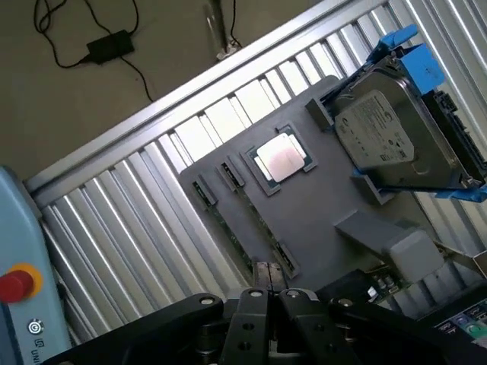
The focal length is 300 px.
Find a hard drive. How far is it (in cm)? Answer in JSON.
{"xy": [396, 129], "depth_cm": 21.6}
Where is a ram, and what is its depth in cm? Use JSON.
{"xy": [231, 234], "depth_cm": 33.2}
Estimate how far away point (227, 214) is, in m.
0.333
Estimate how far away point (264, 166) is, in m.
0.319
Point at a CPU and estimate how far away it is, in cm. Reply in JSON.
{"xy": [281, 160], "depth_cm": 31.6}
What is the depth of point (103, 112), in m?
1.168
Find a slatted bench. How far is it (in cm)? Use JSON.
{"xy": [153, 206], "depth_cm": 34.3}
